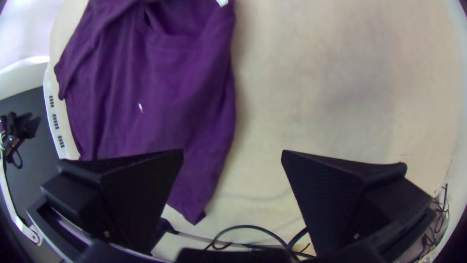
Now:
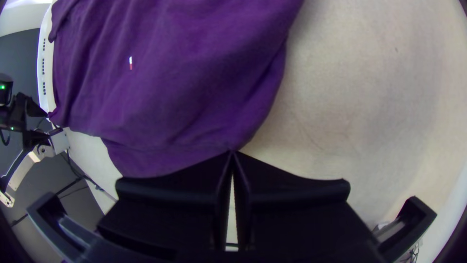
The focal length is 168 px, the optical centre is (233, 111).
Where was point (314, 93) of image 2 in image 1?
[261, 97]
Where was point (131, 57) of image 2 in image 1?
[139, 104]
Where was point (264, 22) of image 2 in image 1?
[213, 63]
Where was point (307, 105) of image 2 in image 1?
[260, 107]
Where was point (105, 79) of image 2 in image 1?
[123, 122]
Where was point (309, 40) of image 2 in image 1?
[248, 63]
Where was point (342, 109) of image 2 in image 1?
[287, 102]
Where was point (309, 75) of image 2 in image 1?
[254, 86]
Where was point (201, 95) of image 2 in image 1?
[190, 119]
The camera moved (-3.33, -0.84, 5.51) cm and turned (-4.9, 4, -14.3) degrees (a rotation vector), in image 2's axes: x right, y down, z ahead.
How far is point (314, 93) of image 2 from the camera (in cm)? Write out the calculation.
Match in image 1: (261, 97)
Lens distortion: too large to triangulate
Estimated depth ≈ 10.2 cm
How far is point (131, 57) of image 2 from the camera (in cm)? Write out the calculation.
Match in image 1: (139, 104)
Lens distortion: too large to triangulate
Estimated depth ≈ 12.8 cm
